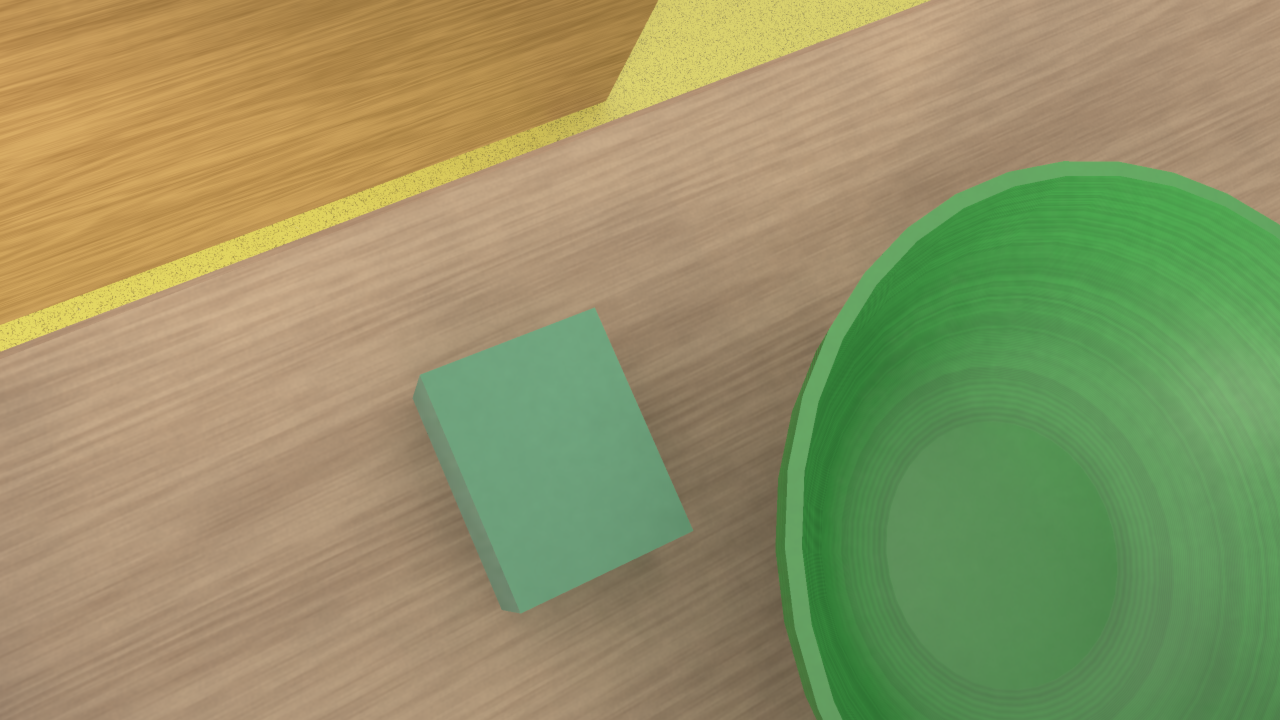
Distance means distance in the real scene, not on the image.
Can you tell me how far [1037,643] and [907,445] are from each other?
5.3 centimetres

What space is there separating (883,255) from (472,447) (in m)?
0.081

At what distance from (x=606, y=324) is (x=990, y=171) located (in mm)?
109

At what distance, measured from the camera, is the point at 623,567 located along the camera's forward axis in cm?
21.4

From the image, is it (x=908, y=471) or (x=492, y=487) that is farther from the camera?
(x=908, y=471)

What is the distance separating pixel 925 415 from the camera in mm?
234

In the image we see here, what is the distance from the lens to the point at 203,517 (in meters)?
0.195

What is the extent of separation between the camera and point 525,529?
18.6cm

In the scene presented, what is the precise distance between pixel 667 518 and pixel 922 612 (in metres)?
0.070

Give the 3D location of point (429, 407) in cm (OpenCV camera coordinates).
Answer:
(-3.9, 0.9, 19.1)

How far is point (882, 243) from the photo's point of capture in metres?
0.246

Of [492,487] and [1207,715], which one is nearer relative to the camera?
[492,487]

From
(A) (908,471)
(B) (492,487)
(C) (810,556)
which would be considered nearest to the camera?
(B) (492,487)

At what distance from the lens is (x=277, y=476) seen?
200 mm

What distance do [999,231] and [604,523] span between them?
10.0 centimetres

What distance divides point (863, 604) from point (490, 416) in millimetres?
92

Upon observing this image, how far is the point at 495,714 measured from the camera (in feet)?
0.662

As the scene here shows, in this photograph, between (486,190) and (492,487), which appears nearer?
(492,487)

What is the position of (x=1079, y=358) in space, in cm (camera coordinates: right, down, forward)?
(10.2, 0.0, 24.0)

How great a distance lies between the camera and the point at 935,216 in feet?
0.621

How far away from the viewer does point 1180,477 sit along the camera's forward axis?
0.242 m

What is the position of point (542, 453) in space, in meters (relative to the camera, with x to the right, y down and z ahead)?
(-0.018, 0.017, 0.189)

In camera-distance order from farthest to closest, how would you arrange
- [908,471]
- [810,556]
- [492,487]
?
[908,471] → [810,556] → [492,487]
